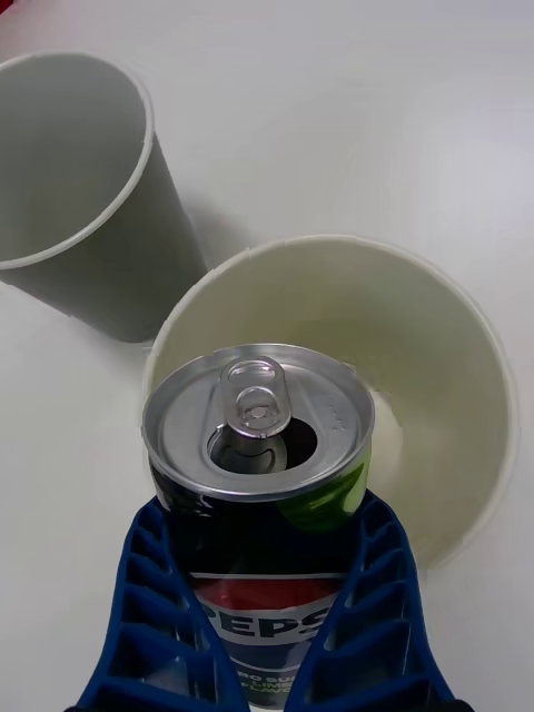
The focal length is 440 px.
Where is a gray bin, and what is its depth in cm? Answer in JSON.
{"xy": [77, 211], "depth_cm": 49.3}
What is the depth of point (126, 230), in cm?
33.4
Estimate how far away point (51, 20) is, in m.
0.73
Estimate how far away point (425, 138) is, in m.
0.55
